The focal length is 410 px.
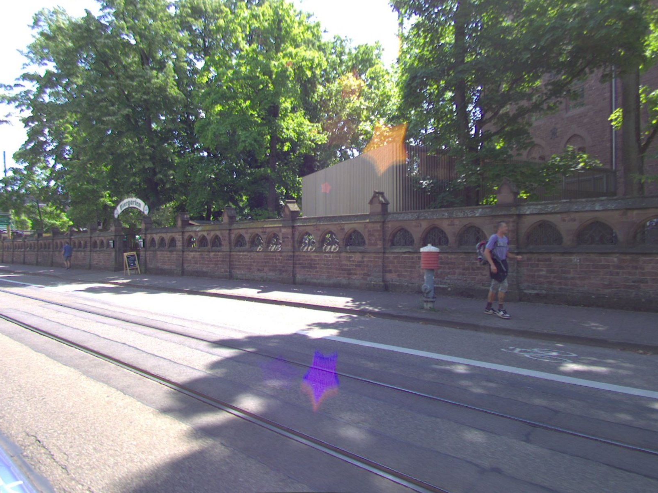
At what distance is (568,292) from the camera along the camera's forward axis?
908cm

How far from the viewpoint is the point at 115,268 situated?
22747mm

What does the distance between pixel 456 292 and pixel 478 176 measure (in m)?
3.58

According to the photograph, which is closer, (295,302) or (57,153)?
(295,302)

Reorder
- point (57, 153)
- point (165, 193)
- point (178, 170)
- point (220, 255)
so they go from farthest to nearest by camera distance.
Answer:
point (57, 153) > point (165, 193) > point (178, 170) > point (220, 255)

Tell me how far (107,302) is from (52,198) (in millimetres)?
29438

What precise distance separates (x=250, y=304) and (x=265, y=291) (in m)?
1.73

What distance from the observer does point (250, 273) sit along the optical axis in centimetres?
1541

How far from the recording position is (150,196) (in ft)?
80.5

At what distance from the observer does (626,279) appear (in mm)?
8478

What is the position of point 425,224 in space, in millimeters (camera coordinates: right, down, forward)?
(2548, -565, 11092)

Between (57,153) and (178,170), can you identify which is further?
(57,153)

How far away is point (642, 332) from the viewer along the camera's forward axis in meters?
6.86

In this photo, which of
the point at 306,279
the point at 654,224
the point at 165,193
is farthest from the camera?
the point at 165,193

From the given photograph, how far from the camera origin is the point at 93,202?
107 feet

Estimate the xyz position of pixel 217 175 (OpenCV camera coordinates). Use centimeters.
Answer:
(-579, -361, 2102)

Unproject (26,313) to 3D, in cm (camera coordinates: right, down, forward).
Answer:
(-706, 151, 918)

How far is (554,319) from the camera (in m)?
8.02

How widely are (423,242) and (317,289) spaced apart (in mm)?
3617

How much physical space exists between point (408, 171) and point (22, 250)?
116 ft

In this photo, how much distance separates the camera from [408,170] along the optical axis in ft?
44.8

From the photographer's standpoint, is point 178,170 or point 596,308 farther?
point 178,170

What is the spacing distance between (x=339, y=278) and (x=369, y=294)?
1.48 meters
